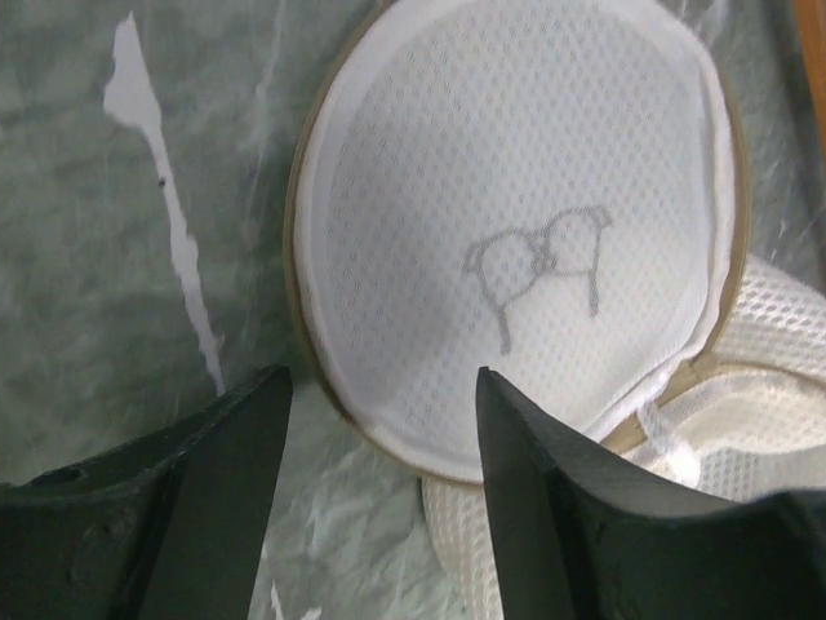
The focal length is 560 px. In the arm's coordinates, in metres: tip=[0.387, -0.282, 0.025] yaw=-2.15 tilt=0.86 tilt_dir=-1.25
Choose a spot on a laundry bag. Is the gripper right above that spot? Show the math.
Laundry bag: at (520, 203)
Where the gripper would land: (367, 371)
Offset right in the picture ≈ 0.052 m
Offset up in the picture ≈ 0.045 m
Picture right, in the arm's axes = (cos(yaw), sin(yaw)) = (cos(-2.15), sin(-2.15)) = (-0.547, -0.837)
Picture up, in the arm's axes = (-sin(yaw), cos(yaw)) = (0.837, -0.547)
Move = offset right × picture right + offset up × picture up = 0.052 × (-0.547, -0.837) + 0.045 × (0.837, -0.547) = (0.009, -0.068) m
Goal = tip + move = (0.387, -0.282) + (0.009, -0.068) = (0.396, -0.350) m
Distance to move = √(0.009² + (-0.068)²) = 0.069 m
Lined up (within 0.02 m)? 0.069 ≥ 0.02, so no
